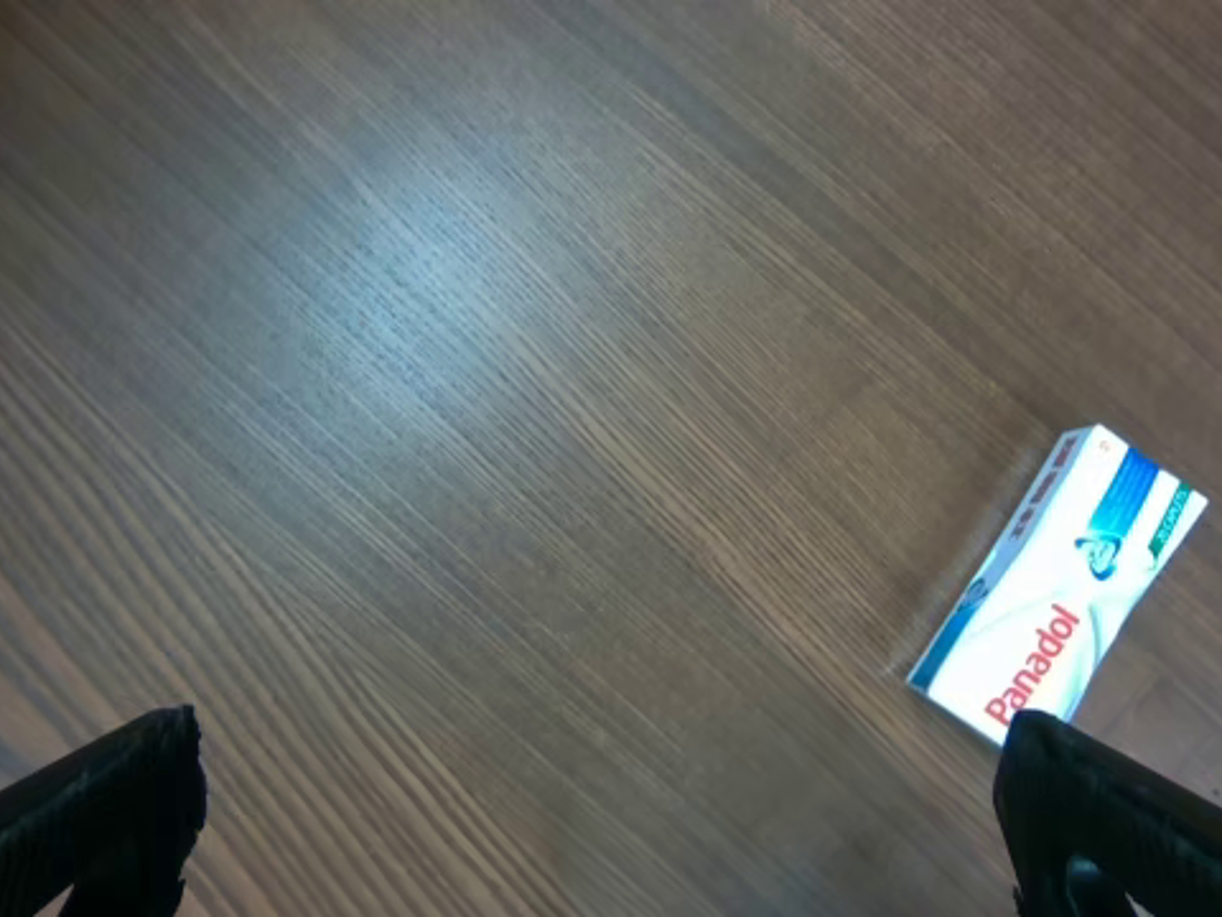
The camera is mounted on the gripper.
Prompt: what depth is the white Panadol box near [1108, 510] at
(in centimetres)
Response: 30.0 cm.

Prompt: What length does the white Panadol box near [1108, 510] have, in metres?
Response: 0.118 m.

